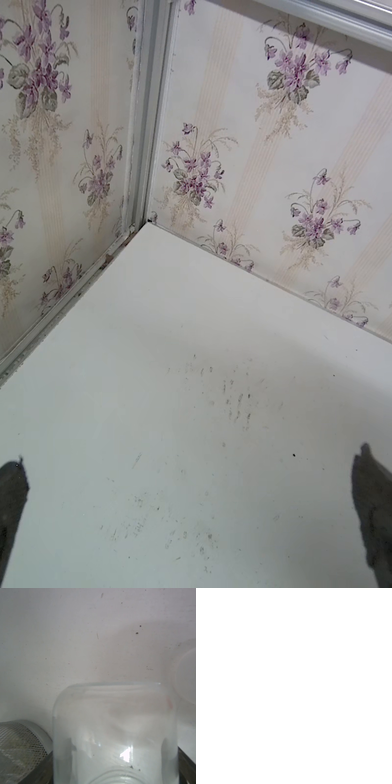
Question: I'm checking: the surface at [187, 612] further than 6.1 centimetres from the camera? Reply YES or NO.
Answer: YES.

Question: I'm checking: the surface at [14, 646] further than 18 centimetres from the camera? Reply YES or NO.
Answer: YES.

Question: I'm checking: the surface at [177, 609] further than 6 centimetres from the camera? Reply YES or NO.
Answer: YES.

